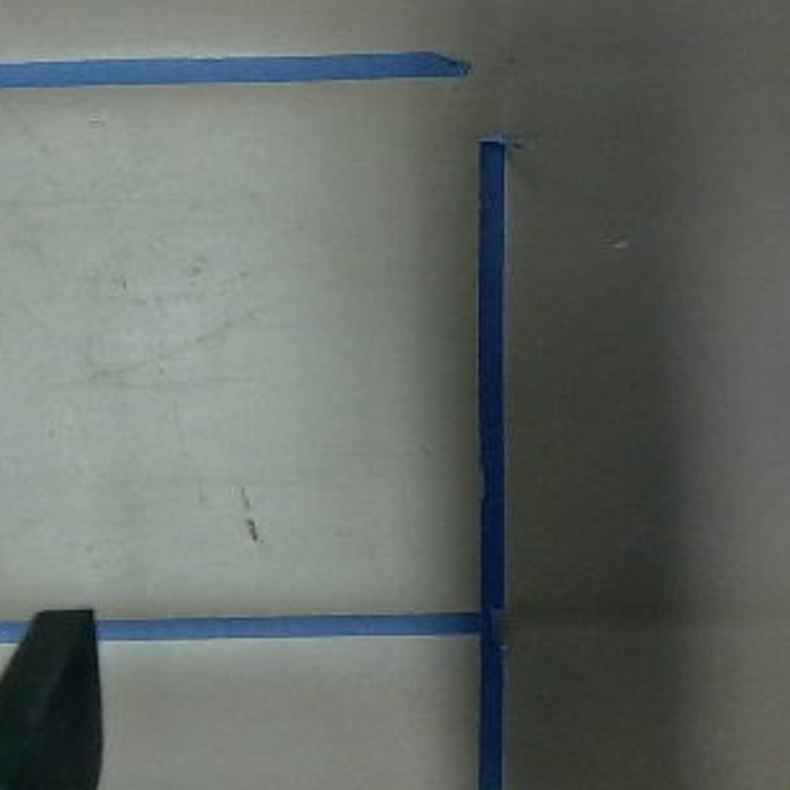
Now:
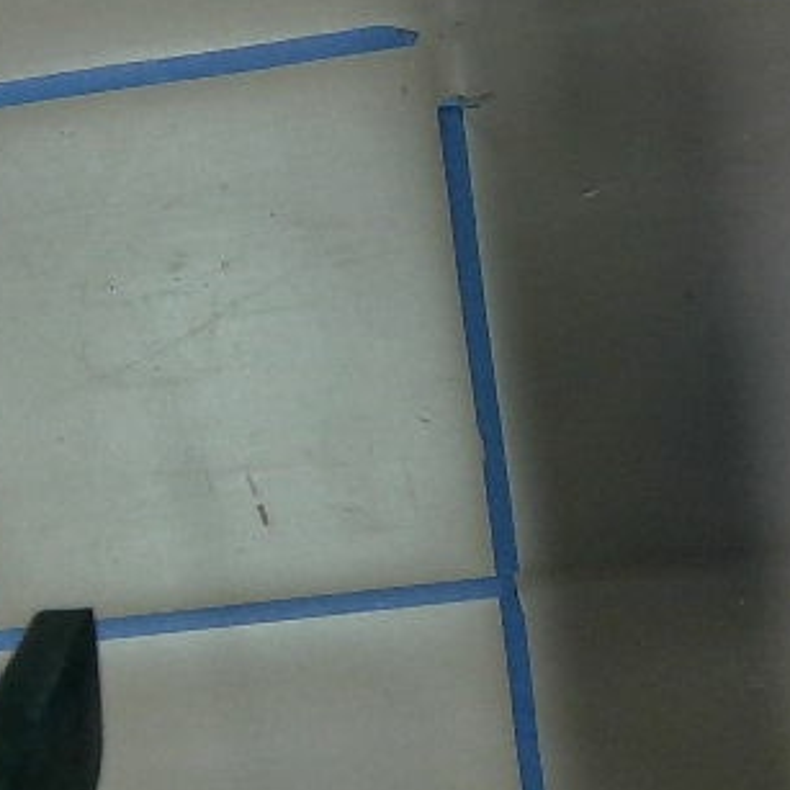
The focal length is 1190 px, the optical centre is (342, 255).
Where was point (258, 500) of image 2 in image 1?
[249, 515]
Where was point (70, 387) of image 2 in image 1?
[69, 382]
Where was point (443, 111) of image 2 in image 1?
[485, 147]
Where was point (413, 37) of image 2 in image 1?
[464, 68]
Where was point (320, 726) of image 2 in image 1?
[282, 747]
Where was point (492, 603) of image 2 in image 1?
[473, 639]
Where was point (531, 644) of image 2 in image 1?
[504, 683]
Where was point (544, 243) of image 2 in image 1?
[568, 288]
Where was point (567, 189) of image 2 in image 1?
[598, 237]
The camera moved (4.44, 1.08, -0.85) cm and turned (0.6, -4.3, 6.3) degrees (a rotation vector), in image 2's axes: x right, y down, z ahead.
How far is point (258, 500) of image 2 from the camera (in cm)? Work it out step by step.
In image 1: (249, 515)
Lens distortion: small
Without the rotation = (249, 515) rotated by (-0.6, 4.3, -6.3) degrees = (368, 531)
Shift in x = 368 - 258 = 110 px
Pixels from centre = 368 - 342 = 26 px
Depth = (focal length · move right - pixels from centre · move ahead) / shift = (1190 · 4.44 - 26 · (-0.85)) / 110 = (5283.6 - (-22.1)) / 110 = 5305.7 / 110 = 48.2 cm
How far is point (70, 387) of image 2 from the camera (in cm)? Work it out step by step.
In image 1: (69, 382)
Lens distortion: small
Without the rotation = (69, 382) rotated by (-0.6, 4.3, -6.3) degrees = (177, 417)
Shift in x = 177 - 70 = 107 px
Pixels from centre = 177 - 342 = -165 px
Depth = (focal length · move right - pixels from centre · move ahead) / shift = (1190 · 4.44 - (-165) · (-0.85)) / 107 = (5283.6 - 140.25) / 107 = 5143.35 / 107 = 48.1 cm
